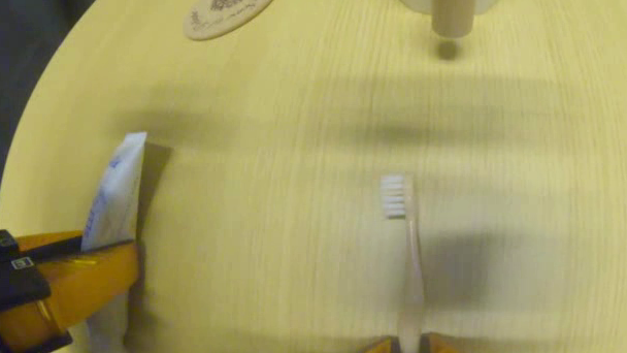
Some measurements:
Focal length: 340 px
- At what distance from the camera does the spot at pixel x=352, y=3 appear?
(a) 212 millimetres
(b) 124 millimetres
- (a)
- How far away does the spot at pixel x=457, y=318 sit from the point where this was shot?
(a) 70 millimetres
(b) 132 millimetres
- (b)
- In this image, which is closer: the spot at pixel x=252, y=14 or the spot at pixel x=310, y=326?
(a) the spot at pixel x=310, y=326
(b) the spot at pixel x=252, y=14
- (a)
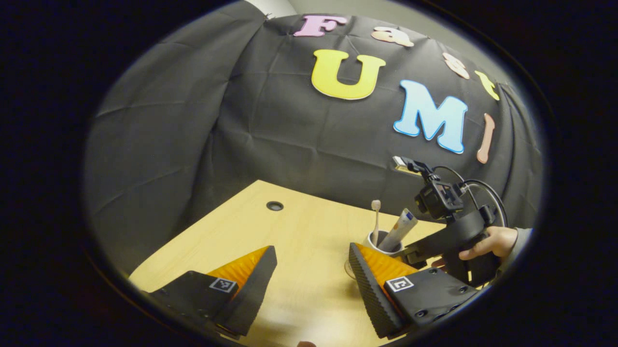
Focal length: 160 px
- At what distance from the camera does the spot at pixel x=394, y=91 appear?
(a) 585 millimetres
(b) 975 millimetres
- (a)
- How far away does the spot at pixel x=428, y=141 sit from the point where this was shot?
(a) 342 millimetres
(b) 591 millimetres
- (b)
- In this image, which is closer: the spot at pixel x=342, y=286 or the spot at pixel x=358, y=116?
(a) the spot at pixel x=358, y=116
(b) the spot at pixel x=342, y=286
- (b)
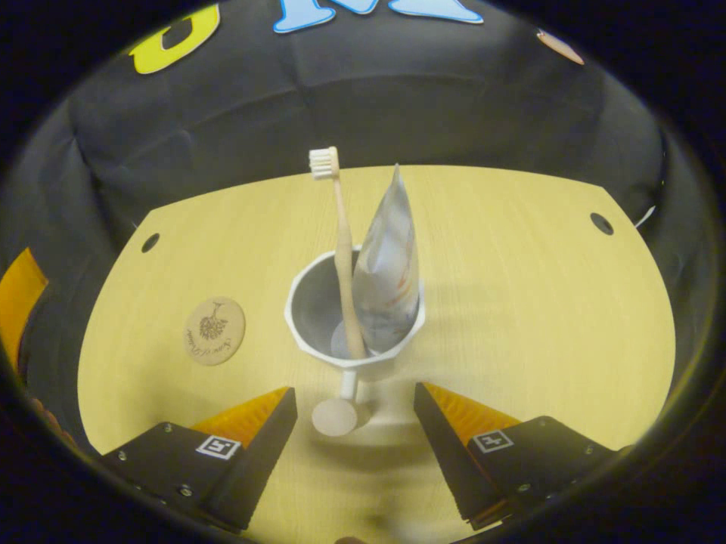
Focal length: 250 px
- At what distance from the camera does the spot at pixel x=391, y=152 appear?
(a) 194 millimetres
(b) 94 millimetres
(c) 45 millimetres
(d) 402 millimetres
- (d)
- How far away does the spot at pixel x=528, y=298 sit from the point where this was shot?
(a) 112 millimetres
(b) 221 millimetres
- (b)
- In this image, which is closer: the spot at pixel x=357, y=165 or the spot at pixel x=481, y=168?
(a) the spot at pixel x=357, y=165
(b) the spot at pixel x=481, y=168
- (b)
